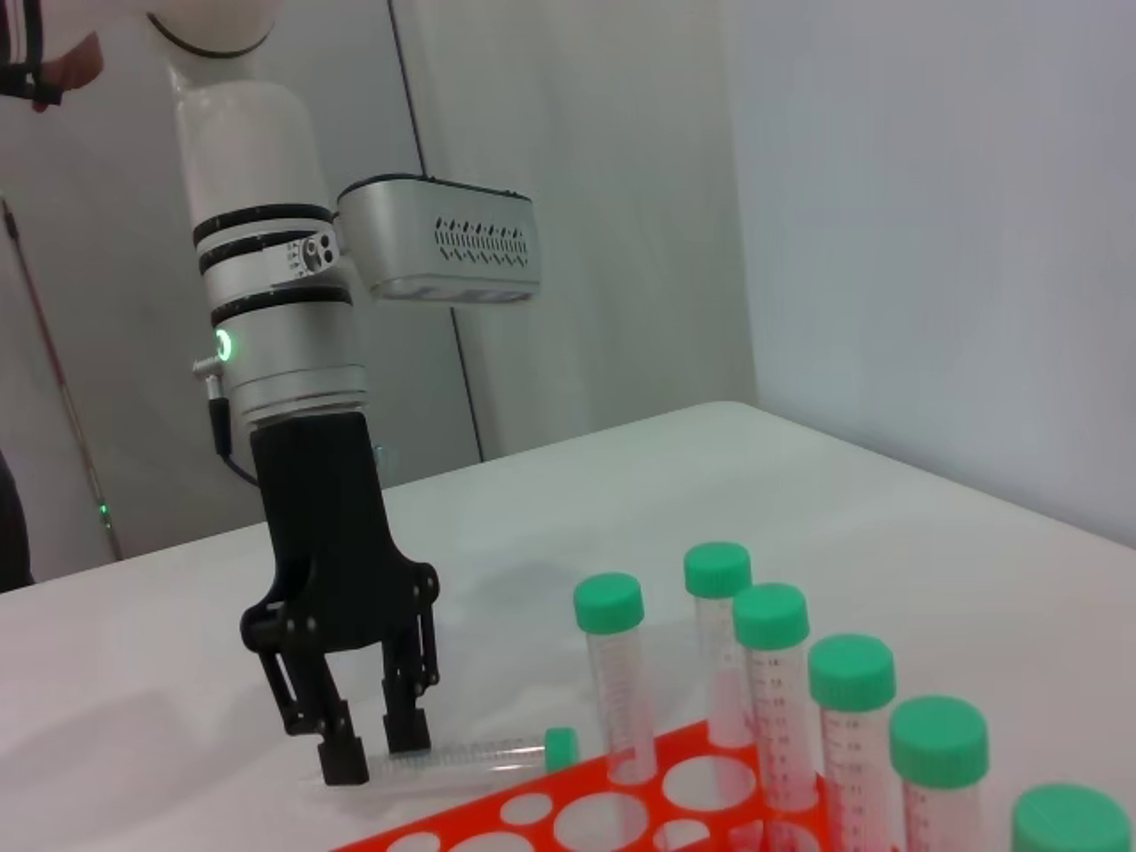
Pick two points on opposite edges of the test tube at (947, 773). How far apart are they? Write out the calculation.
True size ≈ 1.7 cm
Edge pixels: (899, 773), (984, 773)
Size in pixels = 984 − 899 = 85 px
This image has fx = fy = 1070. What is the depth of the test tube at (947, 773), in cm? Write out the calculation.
Distance from the camera = focal length × true size ÷ size in pixels = 1070 × 1.7 ÷ 85 = 21.4 cm
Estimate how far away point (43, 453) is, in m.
1.845
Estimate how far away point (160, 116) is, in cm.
171.3
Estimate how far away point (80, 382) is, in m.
1.829
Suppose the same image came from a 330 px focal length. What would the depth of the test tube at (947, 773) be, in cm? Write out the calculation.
Distance from the camera = focal length × true size ÷ size in pixels = 330 × 1.7 ÷ 85 = 6.6 cm
